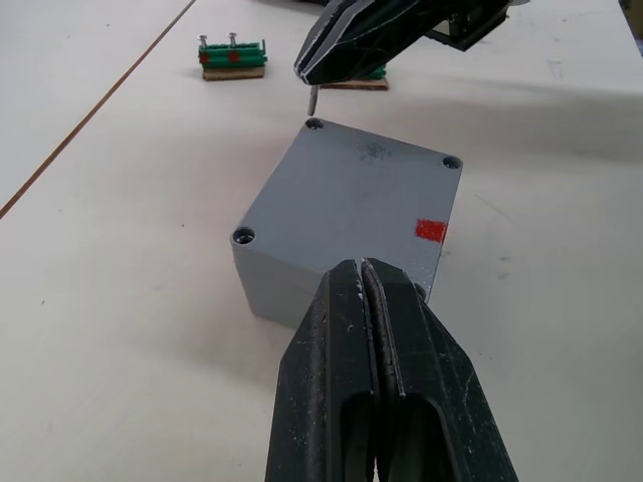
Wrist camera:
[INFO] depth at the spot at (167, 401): 6.2 in
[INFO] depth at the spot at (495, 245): 8.2 in
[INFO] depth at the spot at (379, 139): 6.7 in
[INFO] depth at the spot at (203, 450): 5.8 in
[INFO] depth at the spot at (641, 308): 7.5 in
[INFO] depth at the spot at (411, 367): 2.4 in
